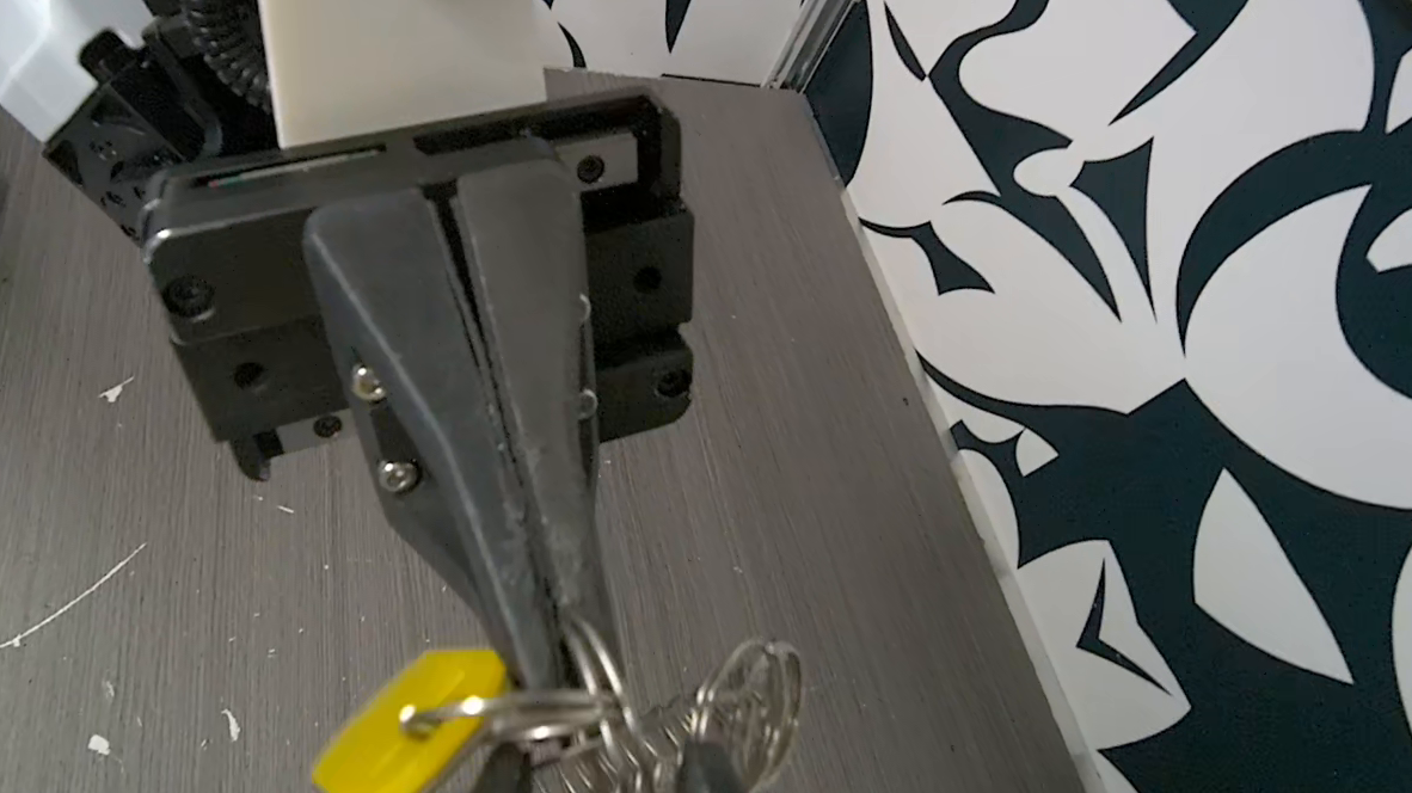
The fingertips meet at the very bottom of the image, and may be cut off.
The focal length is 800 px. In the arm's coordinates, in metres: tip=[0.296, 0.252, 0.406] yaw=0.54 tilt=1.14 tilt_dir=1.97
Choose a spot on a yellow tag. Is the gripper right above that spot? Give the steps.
Yellow tag: at (470, 670)
Spot straight below the gripper: (605, 781)
Error right in the image: about -0.015 m
Error up in the image: about 0.014 m
Image right, in the arm's axes = (cos(yaw), sin(yaw)) = (cos(0.54), sin(0.54)) = (0.858, 0.514)
Image up, in the arm's axes = (-sin(yaw), cos(yaw)) = (-0.514, 0.858)
Move = error right * image right + error up * image up = -0.015 * (0.858, 0.514) + 0.014 * (-0.514, 0.858) = (-0.020, 0.004) m
New position = tip + move = (0.296, 0.252) + (-0.020, 0.004) = (0.276, 0.256) m
Distance to move = sqrt((-0.020)^2 + 0.004^2) = 0.02040 m
Lined up (within 0.02 m)? 0.02040 >= 0.02, so no
